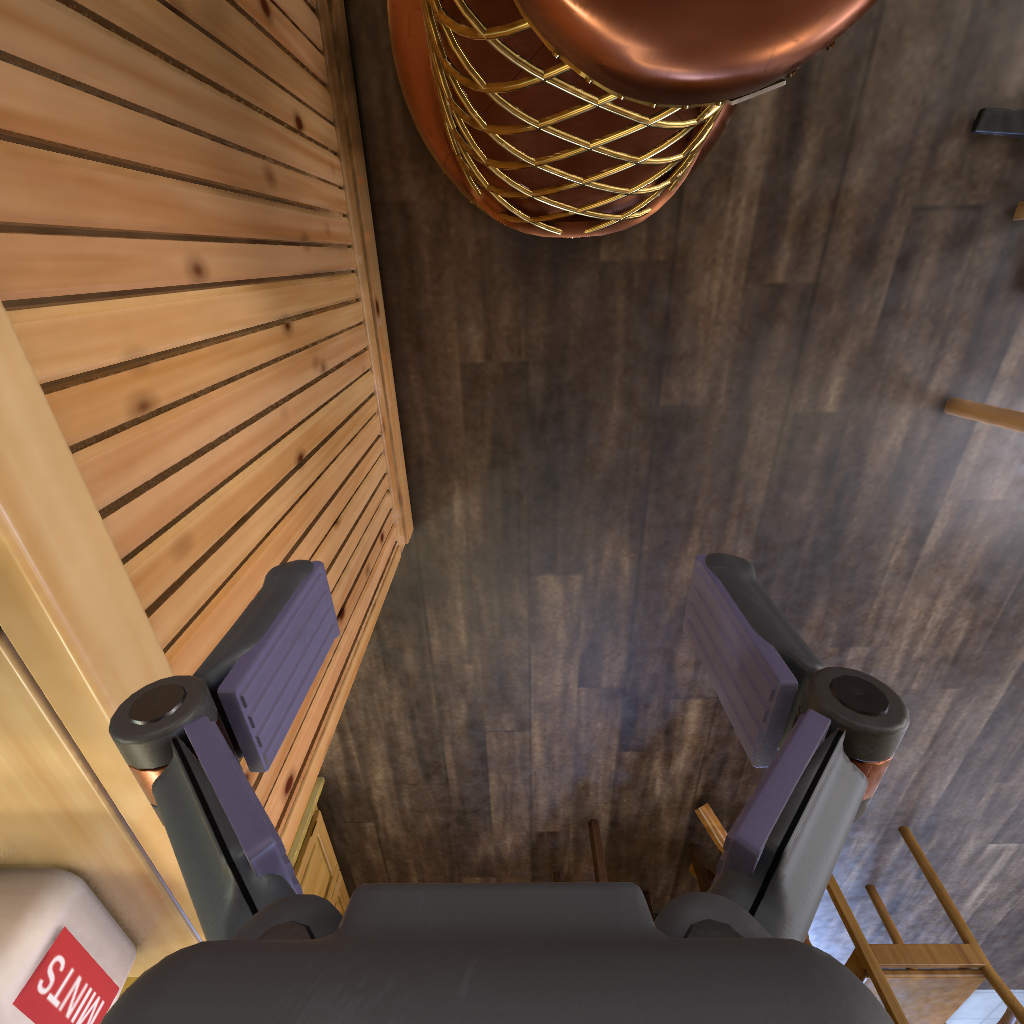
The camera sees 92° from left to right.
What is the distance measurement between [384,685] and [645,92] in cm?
156.7

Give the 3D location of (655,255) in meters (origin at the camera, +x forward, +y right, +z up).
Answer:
(1.011, 0.294, 0.526)

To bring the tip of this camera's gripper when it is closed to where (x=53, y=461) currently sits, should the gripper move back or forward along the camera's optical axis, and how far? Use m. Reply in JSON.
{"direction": "forward", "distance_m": 0.148}

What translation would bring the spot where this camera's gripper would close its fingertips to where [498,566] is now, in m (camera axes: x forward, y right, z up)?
(1.231, -0.037, -0.129)

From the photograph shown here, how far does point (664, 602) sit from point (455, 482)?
27.30 inches

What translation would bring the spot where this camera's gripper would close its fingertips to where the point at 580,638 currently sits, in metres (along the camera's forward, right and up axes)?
(1.349, 0.207, -0.359)

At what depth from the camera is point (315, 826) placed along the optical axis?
1669 mm

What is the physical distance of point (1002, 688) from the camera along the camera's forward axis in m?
1.57

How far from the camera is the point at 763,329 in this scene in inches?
42.37

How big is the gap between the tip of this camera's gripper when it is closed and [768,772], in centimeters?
7.3

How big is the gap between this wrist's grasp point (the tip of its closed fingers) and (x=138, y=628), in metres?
0.34

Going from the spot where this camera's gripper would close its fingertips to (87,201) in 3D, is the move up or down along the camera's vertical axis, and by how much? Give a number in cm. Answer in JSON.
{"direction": "up", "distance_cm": 23.7}

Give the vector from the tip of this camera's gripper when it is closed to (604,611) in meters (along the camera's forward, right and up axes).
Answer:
(1.301, 0.270, -0.268)

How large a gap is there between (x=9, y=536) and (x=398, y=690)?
1.45 m

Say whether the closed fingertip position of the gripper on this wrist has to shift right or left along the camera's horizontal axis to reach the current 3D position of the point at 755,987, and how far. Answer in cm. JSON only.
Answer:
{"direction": "right", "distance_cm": 2.2}

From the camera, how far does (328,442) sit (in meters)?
0.77

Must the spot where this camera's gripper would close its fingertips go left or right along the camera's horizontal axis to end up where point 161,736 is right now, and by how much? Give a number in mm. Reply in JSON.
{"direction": "left", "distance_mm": 57}

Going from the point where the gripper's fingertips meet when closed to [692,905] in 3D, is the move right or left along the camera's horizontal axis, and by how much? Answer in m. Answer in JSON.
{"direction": "right", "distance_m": 0.022}

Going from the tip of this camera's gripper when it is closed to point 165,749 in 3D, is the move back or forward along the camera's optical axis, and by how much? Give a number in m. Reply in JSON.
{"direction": "back", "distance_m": 0.052}

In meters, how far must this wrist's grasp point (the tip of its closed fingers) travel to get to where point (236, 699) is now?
0.07
